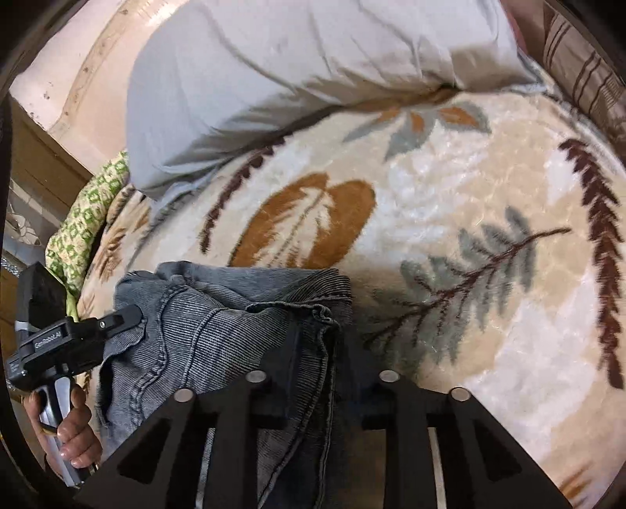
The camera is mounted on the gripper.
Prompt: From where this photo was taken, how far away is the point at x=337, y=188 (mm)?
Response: 199 mm

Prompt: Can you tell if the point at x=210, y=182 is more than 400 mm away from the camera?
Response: no

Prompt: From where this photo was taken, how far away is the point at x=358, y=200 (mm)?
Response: 184 mm

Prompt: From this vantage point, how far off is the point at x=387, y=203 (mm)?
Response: 171 mm

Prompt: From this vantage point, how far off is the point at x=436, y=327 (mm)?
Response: 119 mm

